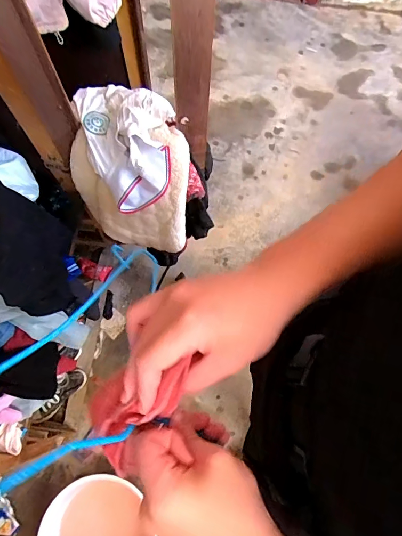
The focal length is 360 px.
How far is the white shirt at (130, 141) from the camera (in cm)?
82.7
